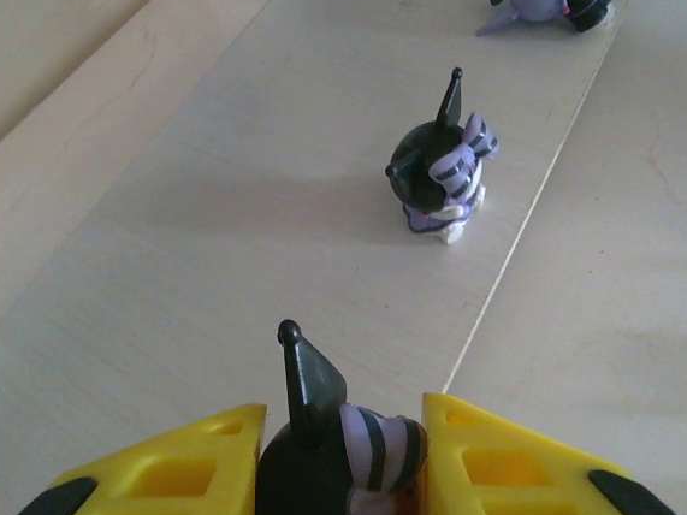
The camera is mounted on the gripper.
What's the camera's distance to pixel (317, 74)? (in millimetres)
260 mm
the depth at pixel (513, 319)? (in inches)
9.8 in
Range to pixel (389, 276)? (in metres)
0.200 m
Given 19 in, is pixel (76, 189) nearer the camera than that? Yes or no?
yes
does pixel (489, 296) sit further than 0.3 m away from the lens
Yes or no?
no
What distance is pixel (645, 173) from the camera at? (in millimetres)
272 mm
